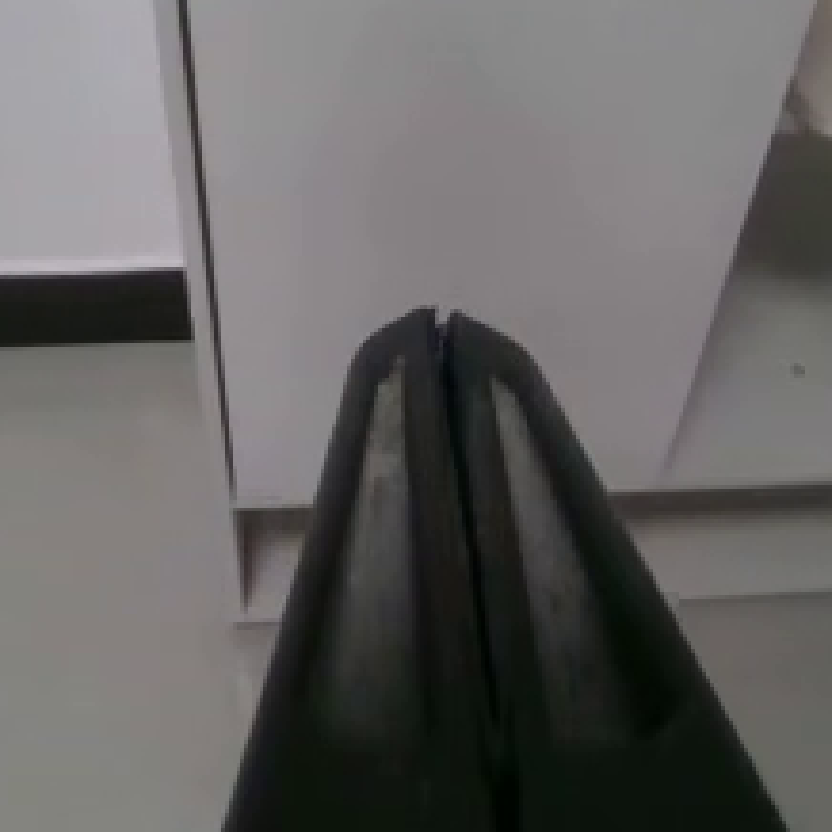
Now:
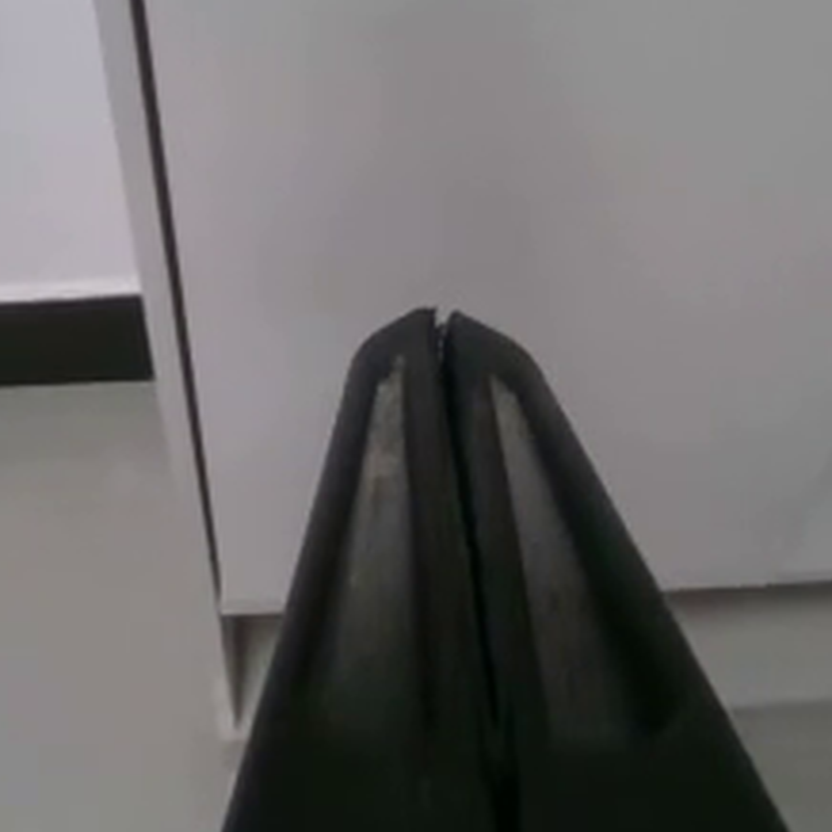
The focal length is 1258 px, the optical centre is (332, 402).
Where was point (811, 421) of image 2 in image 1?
[674, 353]
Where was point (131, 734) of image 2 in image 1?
[164, 615]
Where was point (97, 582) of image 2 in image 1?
[134, 499]
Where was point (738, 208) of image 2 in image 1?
[607, 196]
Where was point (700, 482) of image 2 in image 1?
[597, 400]
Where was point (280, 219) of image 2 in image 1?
[292, 201]
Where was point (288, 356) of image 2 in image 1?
[295, 300]
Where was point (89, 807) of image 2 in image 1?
[132, 669]
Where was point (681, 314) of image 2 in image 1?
[573, 272]
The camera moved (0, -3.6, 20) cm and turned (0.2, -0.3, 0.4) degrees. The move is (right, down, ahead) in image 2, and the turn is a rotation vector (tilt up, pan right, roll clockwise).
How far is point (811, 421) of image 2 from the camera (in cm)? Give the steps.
Same point in image 1: (674, 353)
Lens distortion: small
Without the rotation = (674, 353) rotated by (-0.2, 0.3, -0.4) degrees = (681, 355)
Disparity in x = 681 − 811 = -130 px
Pixels from centre = 681 − 332 = 349 px
Depth = (focal length × move right − pixels from centre × move ahead) / disparity = (1258 × 0 − 349 × 20) / (-130) = (0 − 6980) / (-130) = -6980 / (-130) = 53.7 cm
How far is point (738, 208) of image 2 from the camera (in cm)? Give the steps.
Same point in image 1: (607, 196)
Lens distortion: small
Without the rotation = (607, 196) rotated by (-0.2, 0.3, -0.4) degrees = (612, 198)
Disparity in x = 612 − 738 = -126 px
Pixels from centre = 612 − 332 = 280 px
Depth = (focal length × move right − pixels from centre × move ahead) / disparity = (1258 × 0 − 280 × 20) / (-126) = (0 − 5600) / (-126) = -5600 / (-126) = 44.4 cm
